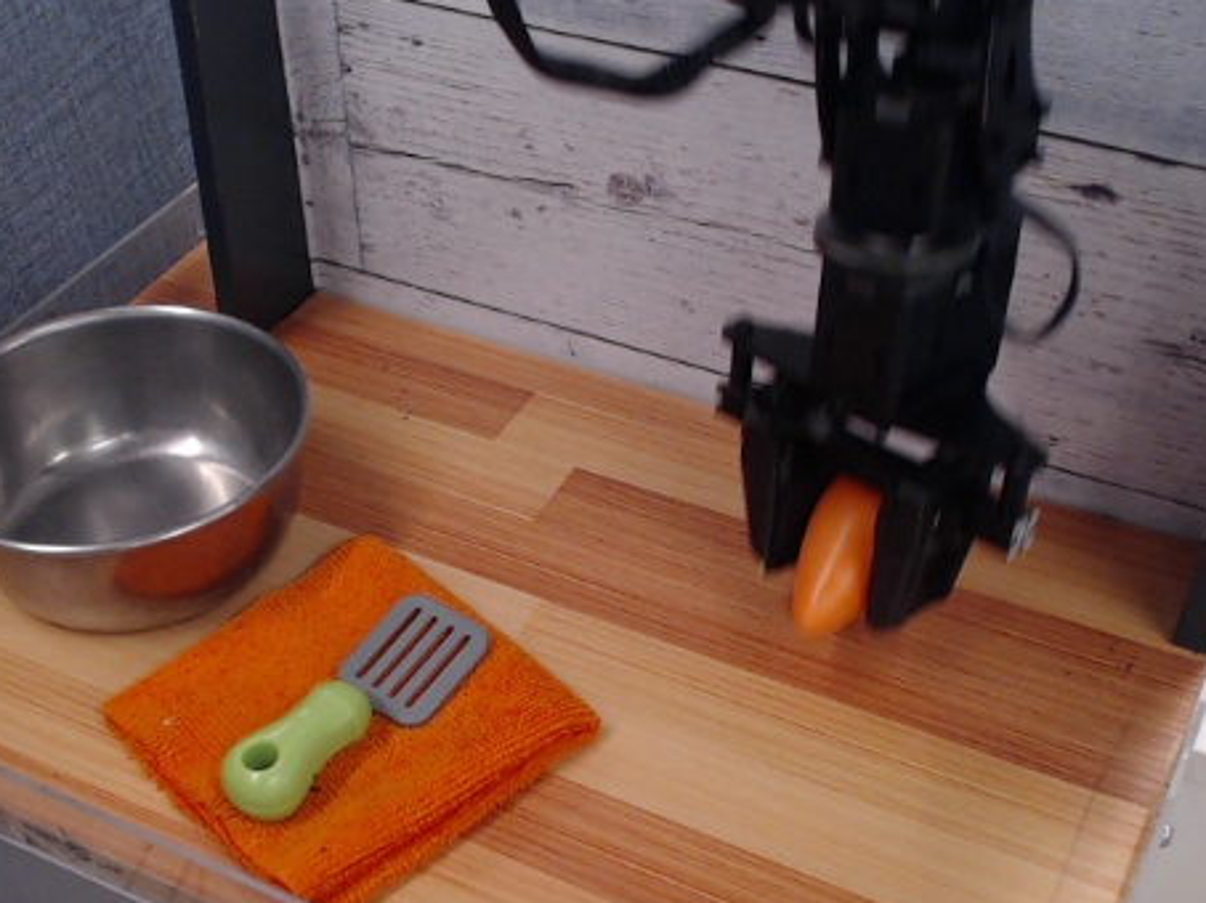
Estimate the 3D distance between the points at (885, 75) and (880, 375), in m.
0.072
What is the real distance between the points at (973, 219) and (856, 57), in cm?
5.0
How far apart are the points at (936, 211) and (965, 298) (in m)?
0.036
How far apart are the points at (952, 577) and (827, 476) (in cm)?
4.8
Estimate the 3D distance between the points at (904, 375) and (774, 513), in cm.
6.5
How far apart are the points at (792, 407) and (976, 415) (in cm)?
5.4
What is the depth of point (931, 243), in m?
0.387
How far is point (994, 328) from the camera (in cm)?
42.7
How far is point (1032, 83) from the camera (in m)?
0.382
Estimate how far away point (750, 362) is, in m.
0.459
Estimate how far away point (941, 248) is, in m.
0.390
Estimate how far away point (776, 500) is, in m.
0.457
